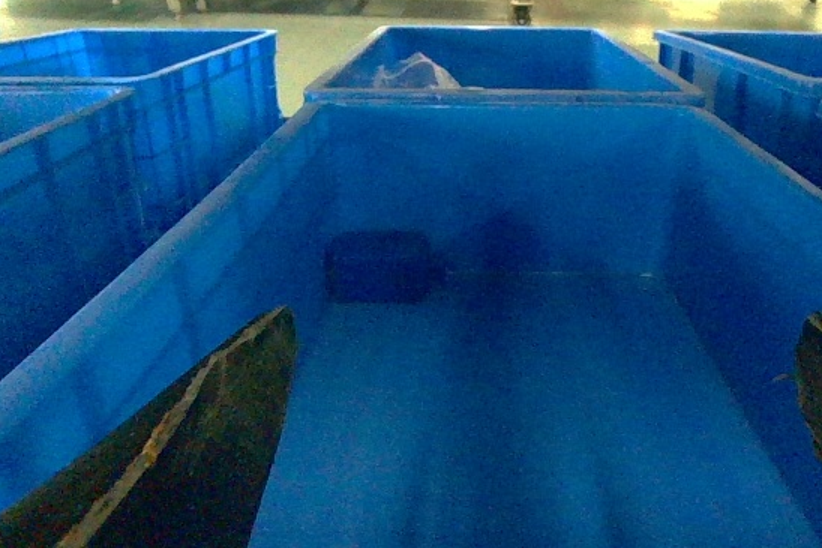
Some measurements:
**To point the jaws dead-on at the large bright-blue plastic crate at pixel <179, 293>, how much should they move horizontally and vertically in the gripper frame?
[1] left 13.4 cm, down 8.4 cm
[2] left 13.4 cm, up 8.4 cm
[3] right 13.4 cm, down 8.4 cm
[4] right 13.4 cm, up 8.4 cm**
[1]

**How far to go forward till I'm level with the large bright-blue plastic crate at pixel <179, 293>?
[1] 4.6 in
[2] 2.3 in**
[1]

